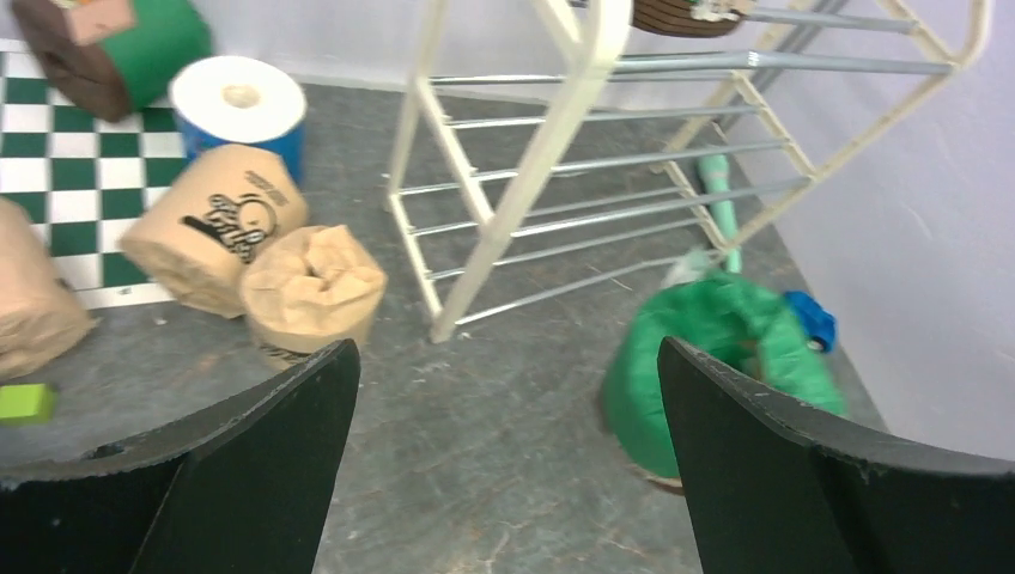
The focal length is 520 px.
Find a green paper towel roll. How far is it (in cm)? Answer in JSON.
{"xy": [110, 74], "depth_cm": 48.0}
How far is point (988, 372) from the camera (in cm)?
66.1
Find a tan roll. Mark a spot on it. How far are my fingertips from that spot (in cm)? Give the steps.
Where the fingertips would meet: pixel (508, 353), depth ≈ 14.9 cm
Tan roll: pixel (230, 206), depth ≈ 42.5 cm
Forward = object depth − fingertip depth = 42.5 − 14.9 = 27.6 cm
Right of the fingertips ≈ -23.4 cm
Down from the fingertips ≈ -8.7 cm
Distance = √(forward² + right² + down²) = √(27.6² + (-23.4)² + (-8.7)²) = 37.2 cm
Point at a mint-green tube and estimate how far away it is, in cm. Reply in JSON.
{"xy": [724, 214], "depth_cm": 78.4}
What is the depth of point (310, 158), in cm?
60.5
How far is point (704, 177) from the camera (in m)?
0.839
